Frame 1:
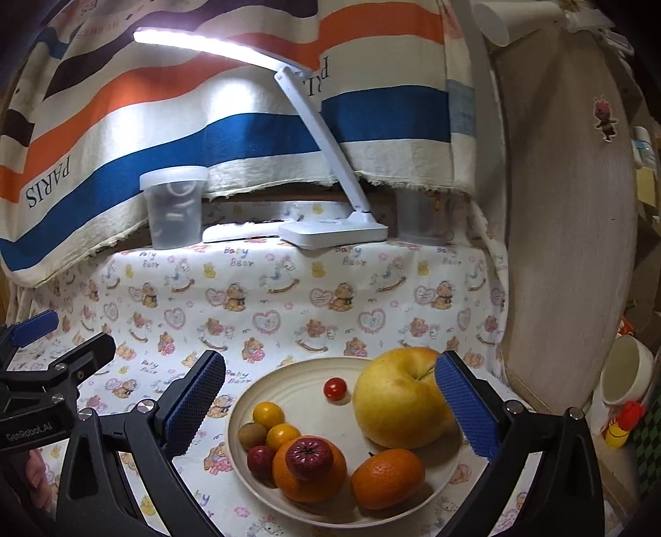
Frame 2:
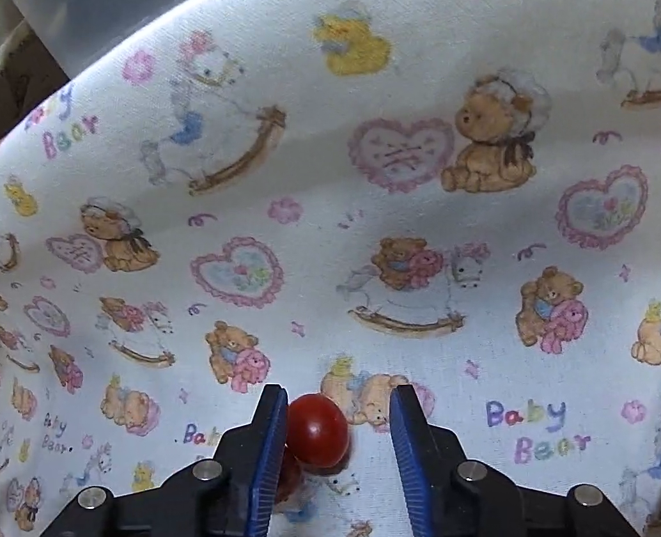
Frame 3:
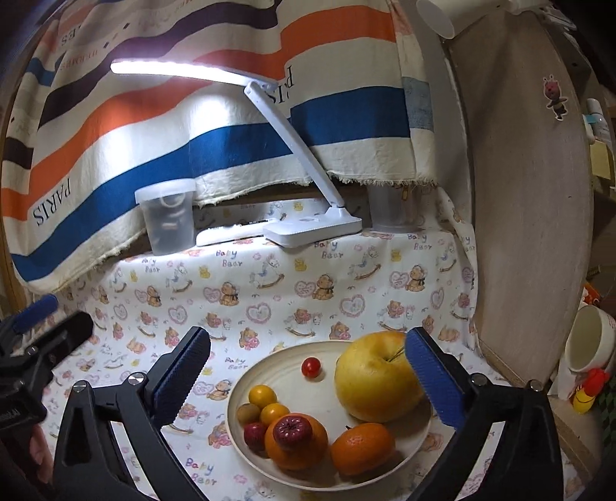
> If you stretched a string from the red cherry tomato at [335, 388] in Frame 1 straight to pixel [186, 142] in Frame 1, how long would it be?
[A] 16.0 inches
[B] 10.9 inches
A
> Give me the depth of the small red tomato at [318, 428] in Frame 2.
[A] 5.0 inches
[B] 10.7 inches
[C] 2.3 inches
A
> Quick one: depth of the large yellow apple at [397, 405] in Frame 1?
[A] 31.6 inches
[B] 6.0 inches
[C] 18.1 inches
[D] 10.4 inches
B
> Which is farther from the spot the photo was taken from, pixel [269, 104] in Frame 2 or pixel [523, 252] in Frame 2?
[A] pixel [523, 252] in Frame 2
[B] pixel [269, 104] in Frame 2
A
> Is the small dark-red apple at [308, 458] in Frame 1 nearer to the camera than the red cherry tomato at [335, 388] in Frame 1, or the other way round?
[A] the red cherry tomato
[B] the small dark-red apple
B
